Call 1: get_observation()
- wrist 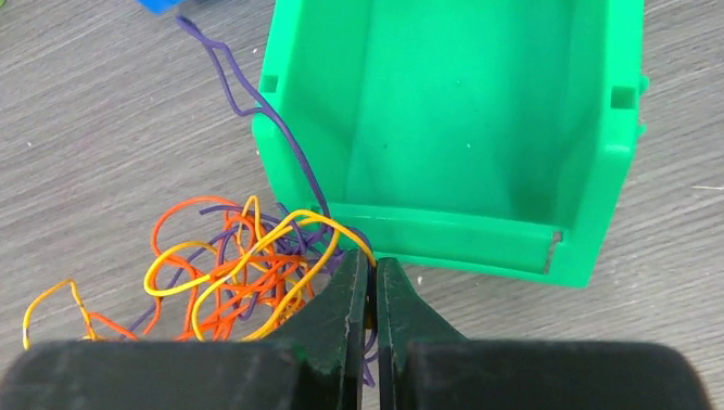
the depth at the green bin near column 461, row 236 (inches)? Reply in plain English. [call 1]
Depth: 6.9 inches.
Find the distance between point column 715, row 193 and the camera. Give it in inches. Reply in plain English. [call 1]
Approximately 7.5 inches.
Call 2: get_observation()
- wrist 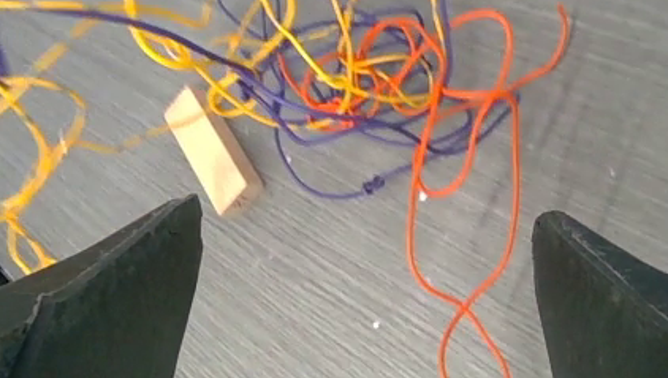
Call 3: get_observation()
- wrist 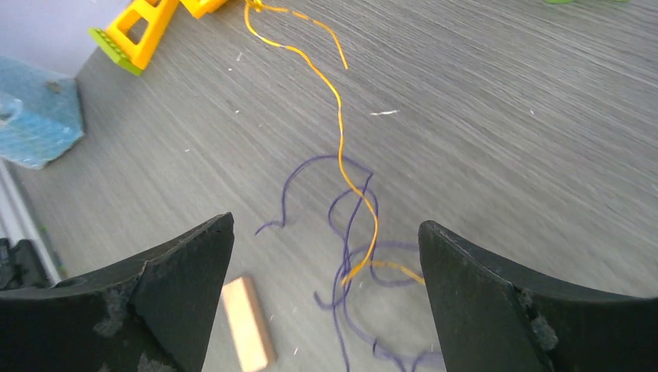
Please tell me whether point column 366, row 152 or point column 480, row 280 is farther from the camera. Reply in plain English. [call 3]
Point column 366, row 152 is deeper.
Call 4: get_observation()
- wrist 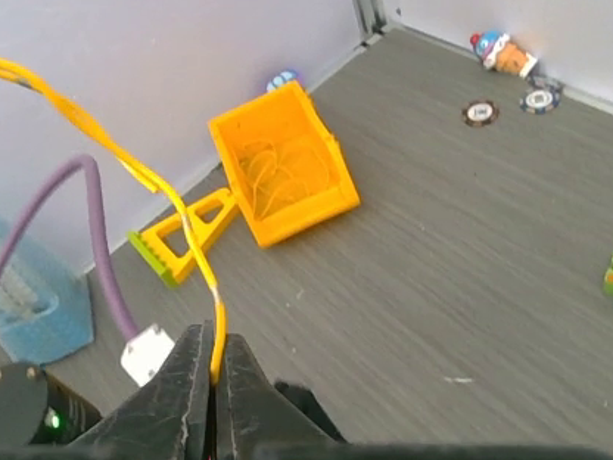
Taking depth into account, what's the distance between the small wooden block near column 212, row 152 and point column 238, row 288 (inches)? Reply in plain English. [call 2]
roughly 2.8 inches
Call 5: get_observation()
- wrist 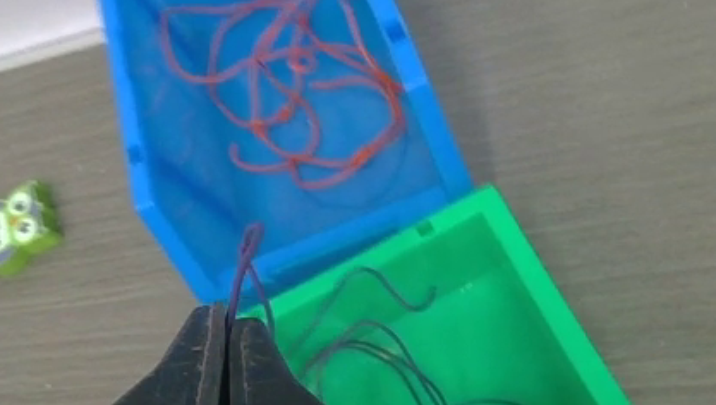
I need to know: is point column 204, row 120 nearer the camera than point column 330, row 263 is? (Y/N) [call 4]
N
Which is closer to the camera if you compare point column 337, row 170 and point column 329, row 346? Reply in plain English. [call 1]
The nearer one is point column 329, row 346.
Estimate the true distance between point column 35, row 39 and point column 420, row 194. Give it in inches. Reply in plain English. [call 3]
Just about 23.5 inches.
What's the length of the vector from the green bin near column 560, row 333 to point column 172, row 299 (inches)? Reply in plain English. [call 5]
My estimate is 9.7 inches.
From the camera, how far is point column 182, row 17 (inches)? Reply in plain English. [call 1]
Depth: 10.7 inches.
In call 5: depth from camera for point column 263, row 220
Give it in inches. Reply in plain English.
The camera is 17.9 inches from point column 263, row 220.
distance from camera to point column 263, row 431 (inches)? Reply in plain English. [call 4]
It's 3.3 inches away.
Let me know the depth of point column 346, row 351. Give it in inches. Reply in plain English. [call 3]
Estimated at 10.3 inches.
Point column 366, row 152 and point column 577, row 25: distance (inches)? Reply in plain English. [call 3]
I get 7.3 inches.
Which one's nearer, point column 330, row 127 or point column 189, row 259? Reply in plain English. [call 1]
Point column 330, row 127 is the nearer one.
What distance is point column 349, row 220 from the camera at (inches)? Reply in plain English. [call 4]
Somewhere near 28.6 inches.
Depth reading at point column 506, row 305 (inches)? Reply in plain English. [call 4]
Approximately 24.0 inches.
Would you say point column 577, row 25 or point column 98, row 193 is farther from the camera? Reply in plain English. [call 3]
The farther one is point column 98, row 193.
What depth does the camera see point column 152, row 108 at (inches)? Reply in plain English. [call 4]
About 32.3 inches.
